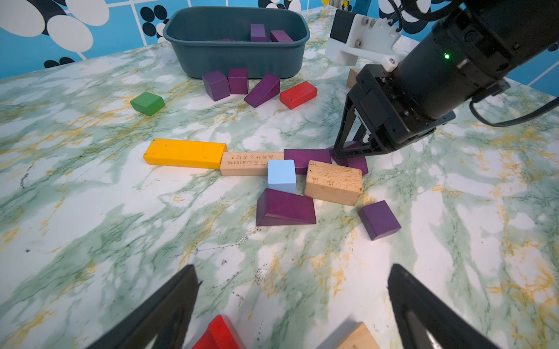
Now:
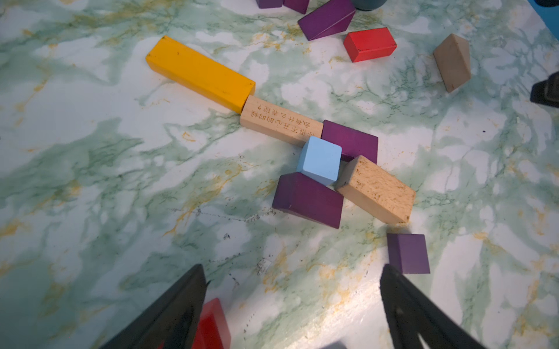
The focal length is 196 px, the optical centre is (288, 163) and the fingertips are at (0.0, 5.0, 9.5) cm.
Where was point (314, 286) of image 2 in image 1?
[310, 277]
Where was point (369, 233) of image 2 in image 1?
[343, 218]
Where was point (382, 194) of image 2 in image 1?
[335, 180]
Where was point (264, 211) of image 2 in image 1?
[251, 232]
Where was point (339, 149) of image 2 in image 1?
[291, 161]
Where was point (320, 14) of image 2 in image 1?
[257, 90]
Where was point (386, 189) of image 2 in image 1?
[337, 175]
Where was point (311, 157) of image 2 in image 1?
[272, 173]
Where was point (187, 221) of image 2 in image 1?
[188, 261]
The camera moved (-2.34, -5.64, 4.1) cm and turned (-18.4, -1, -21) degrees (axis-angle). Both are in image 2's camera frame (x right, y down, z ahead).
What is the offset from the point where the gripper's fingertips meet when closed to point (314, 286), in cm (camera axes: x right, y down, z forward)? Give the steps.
Same point in image 1: (310, 277)
Lens distortion: small
Corrected for the turn = (310, 277) rotated by (18.4, 1, 21) degrees = (284, 206)
Disparity in y = 206 − 286 = -80 px
Pixels from centre = 206 − 163 = 43 px
Depth = (focal length × move down − pixels from centre × move ahead) / disparity = (196 × (-5.64) − 43 × 4.1) / (-80) = (-1105.44 − 176.3) / (-80) = -1281.74 / (-80) = 16.0 cm
Right of the camera ≈ 2.1 cm
Down from the camera ≈ 9.4 cm
Offset = (right, down, depth) − fingertips = (2.1, 9.4, 16.0) − (0.0, 5.0, 9.5) = (2.1, 4.4, 6.5) cm
Is that point where the fingertips would close? no
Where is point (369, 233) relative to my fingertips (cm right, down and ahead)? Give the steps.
Same point in image 1: (343, 218)
Lens distortion: small
Corrected for the turn = (343, 218) rotated by (18.4, 1, 21) degrees = (333, 171)
Disparity in y = 171 − 233 = -62 px
Pixels from centre = 171 − 163 = 8 px
Depth = (focal length × move down − pixels from centre × move ahead) / disparity = (196 × (-5.64) − 8 × 4.1) / (-62) = (-1105.44 − 32.8) / (-62) = -1138.24 / (-62) = 18.4 cm
Right of the camera ≈ 7.5 cm
Down from the camera ≈ 6.1 cm
Offset = (right, down, depth) − fingertips = (7.5, 6.1, 18.4) − (0.0, 5.0, 9.5) = (7.5, 1.1, 8.9) cm
Is that point where the fingertips would close? no
